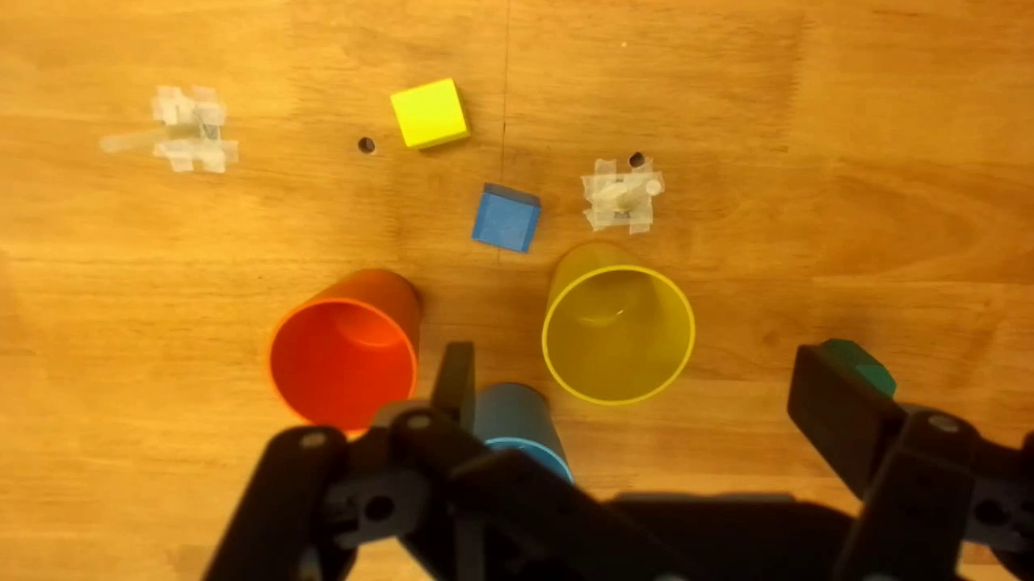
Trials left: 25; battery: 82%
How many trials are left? 25 trials
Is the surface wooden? Yes, the surface is wooden.
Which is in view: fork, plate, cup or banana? Cup
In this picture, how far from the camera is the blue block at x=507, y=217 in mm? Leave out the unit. 337
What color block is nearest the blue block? Yellow
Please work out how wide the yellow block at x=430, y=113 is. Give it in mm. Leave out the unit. 35
